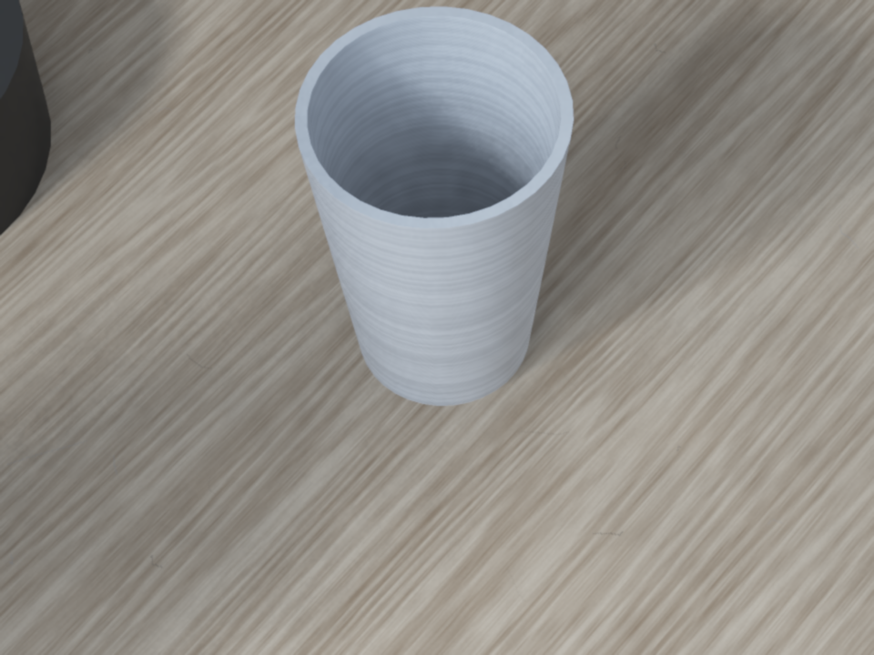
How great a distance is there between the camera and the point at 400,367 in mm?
642

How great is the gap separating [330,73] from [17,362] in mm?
136

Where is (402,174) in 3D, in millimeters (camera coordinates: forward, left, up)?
(647, 9, 41)

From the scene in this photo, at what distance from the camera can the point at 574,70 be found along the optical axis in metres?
0.72

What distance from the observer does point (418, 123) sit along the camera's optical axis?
0.63 m

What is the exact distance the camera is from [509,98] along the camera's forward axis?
617 mm

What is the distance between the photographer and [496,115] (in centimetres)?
62.5

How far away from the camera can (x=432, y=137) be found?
63.8cm

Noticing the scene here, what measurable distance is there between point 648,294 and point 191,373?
0.426 ft

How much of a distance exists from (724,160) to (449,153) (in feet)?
0.32

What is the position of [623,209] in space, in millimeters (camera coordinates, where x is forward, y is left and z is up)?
(692, -54, 34)

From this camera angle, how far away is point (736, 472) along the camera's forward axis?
644mm

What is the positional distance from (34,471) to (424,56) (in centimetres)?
15.6

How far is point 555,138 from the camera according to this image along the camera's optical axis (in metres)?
0.59

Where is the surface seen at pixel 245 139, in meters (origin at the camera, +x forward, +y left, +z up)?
(0.709, 0.057, 0.055)

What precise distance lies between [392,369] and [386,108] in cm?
7.2

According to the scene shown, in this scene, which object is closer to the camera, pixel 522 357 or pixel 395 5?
pixel 522 357

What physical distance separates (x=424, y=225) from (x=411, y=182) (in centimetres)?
8.3

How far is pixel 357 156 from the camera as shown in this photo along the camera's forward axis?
0.63m

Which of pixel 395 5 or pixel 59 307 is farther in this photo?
pixel 395 5

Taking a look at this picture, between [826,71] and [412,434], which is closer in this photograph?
[412,434]
